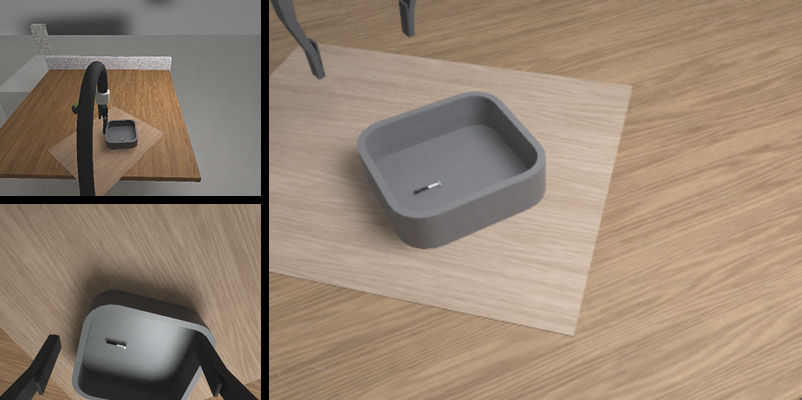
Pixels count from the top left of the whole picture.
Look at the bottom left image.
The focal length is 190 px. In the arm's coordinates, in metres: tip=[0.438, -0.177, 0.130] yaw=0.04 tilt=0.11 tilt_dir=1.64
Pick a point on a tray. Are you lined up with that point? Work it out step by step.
Tray: at (146, 353)
Going straight down, the gripper lands at: (126, 284)
Gap right in the image ≈ 0.032 m
Gap up in the image ≈ -0.105 m
Image right, in the arm's axes = (cos(yaw), sin(yaw)) = (cos(0.04), sin(0.04)) = (0.999, 0.040)
Image up, in the arm's axes = (-sin(yaw), cos(yaw)) = (-0.040, 0.999)
Move = gap right × image right + gap up × image up = 0.032 × (0.999, 0.040) + (-0.105) × (-0.040, 0.999) = (0.036, -0.104) m
Goal = tip + move = (0.438, -0.177) + (0.036, -0.104) = (0.474, -0.281) m
Distance to move = √(0.036² + (-0.104)²) = 0.110 m
Lined up (within 0.02 m)? 0.110 ≥ 0.02, so no
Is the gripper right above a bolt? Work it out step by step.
Bolt: at (117, 344)
Going straight down, the gripper lands at: (126, 284)
Gap right in the image ≈ -0.013 m
Gap up in the image ≈ -0.088 m
Image right, in the arm's axes = (cos(yaw), sin(yaw)) = (cos(0.04), sin(0.04)) = (0.999, 0.040)
Image up, in the arm's axes = (-sin(yaw), cos(yaw)) = (-0.040, 0.999)
Move = gap right × image right + gap up × image up = -0.013 × (0.999, 0.040) + (-0.088) × (-0.040, 0.999) = (-0.009, -0.088) m
Goal = tip + move = (0.438, -0.177) + (-0.009, -0.088) = (0.429, -0.265) m
Distance to move = √((-0.009)² + (-0.088)²) = 0.088 m
Lined up (within 0.02 m)? 0.088 ≥ 0.02, so no
